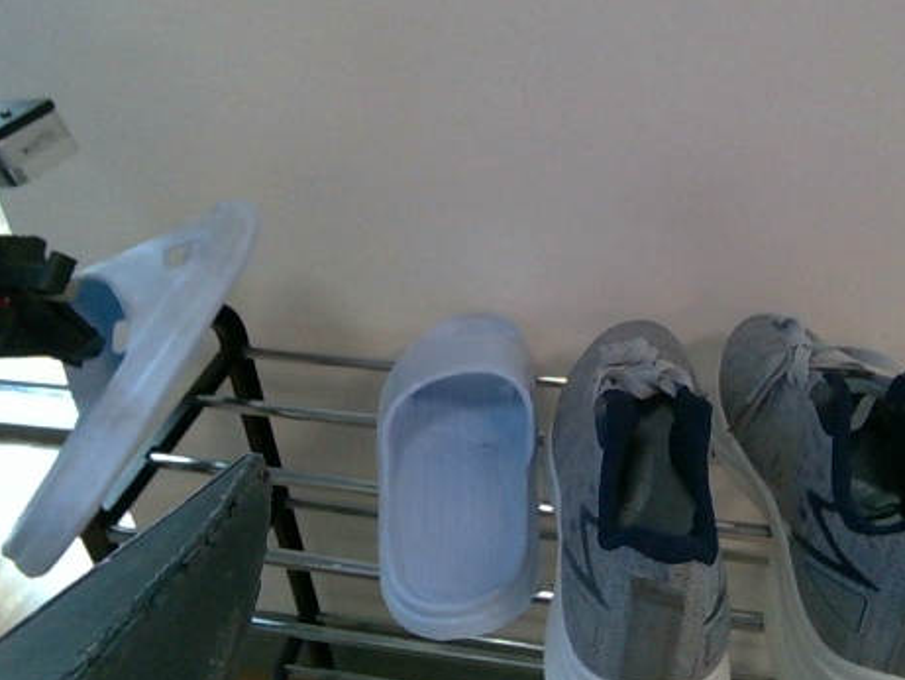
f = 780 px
How wide is the white slipper at (458, 527), so I know how far to open the claw?
Answer:
approx. 8.2 centimeters
